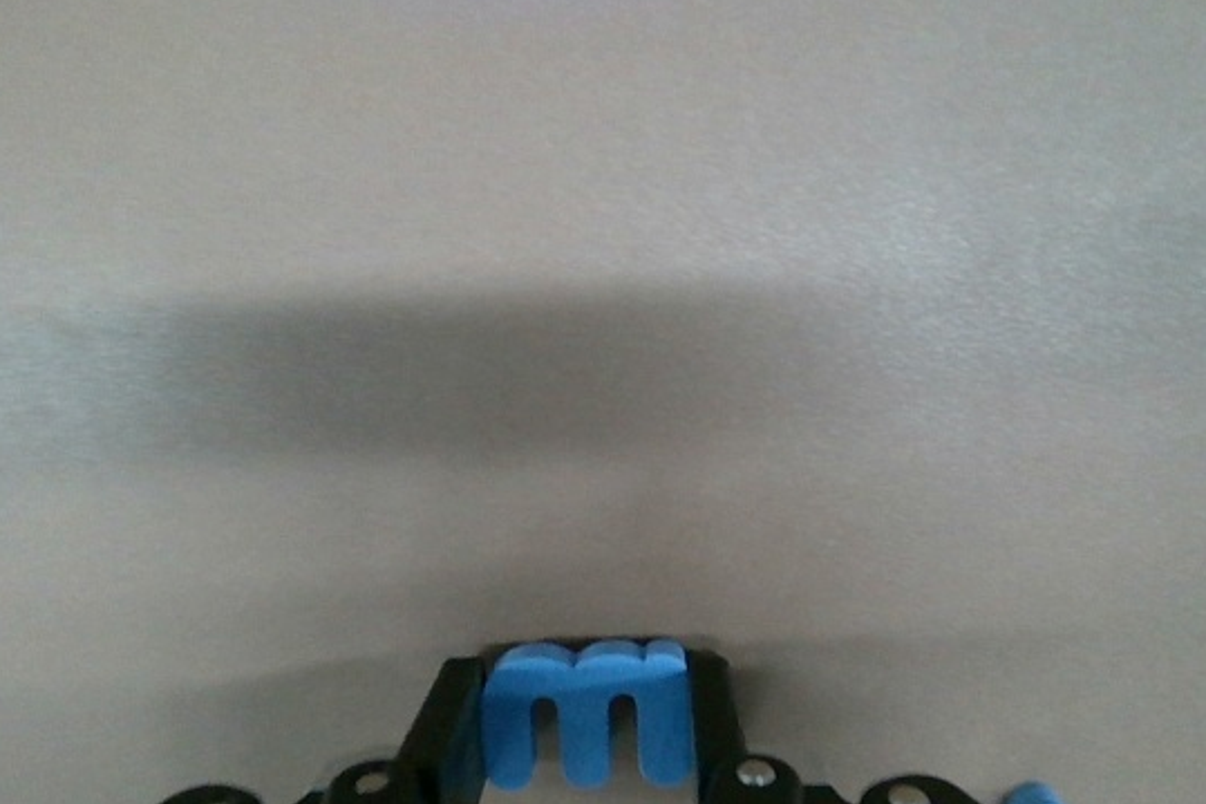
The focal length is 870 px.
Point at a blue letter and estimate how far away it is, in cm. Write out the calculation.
Position in the image: (587, 708)
Edges: (586, 646), (589, 789)
Apparent size = sqrt((589 - 586)^2 + (789 - 646)^2) = 143 px
Real size ≈ 2.5 cm
Depth = focal length * real size / apparent size = 870 * 2.5 / 143 = 15.2 cm
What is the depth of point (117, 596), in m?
0.160
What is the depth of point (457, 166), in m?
0.151
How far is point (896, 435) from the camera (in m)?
0.150
